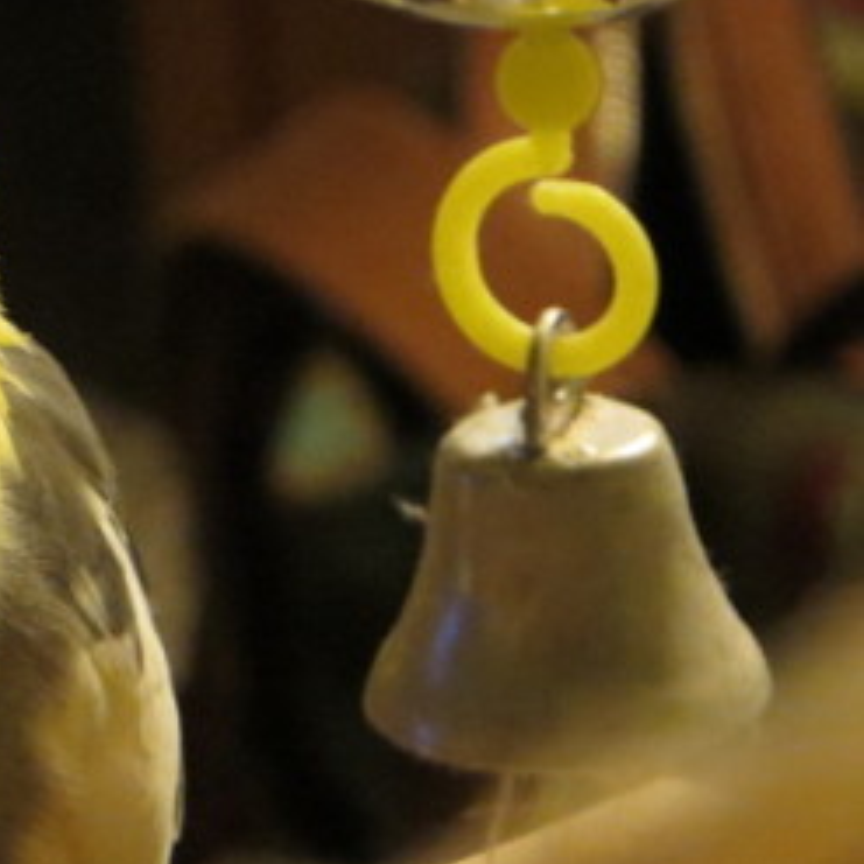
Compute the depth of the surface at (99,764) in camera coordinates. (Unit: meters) 0.334 metres
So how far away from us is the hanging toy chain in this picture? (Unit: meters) 0.275 metres
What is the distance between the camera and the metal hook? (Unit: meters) 0.277 metres
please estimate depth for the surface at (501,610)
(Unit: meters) 0.278 metres
